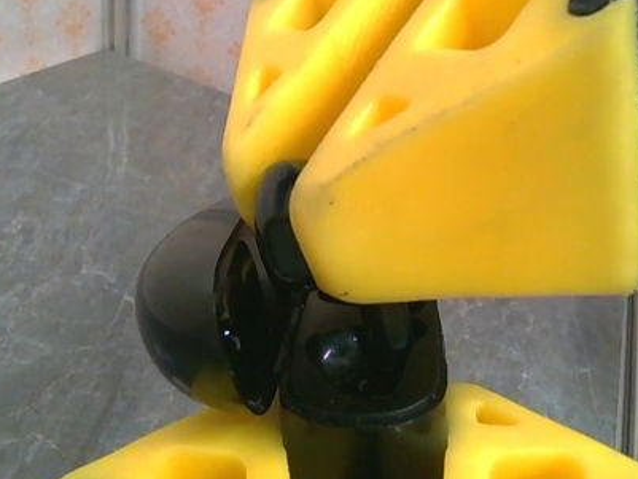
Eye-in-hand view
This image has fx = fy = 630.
Roughly how far is the spot at pixel column 457, row 144 from the spot at pixel column 206, row 350 in the actual scene?
(A) 1.3 centimeters
(B) 0.8 centimeters
(C) 3.4 centimeters
(D) 2.1 centimeters
C
Tell me how far it is between the spot at pixel column 462, row 425 and the spot at pixel column 264, row 110.
(A) 4.4 centimeters
(B) 6.2 centimeters
A
I want to know how far the spot at pixel column 457, row 144 is from the camera.
(A) 11.8 centimeters
(B) 1.5 centimeters
(C) 5.9 centimeters
(D) 2.9 centimeters
C
Depth of the spot at pixel column 99, row 167 from the viewer?
(A) 61.0 centimeters
(B) 121.5 centimeters
A
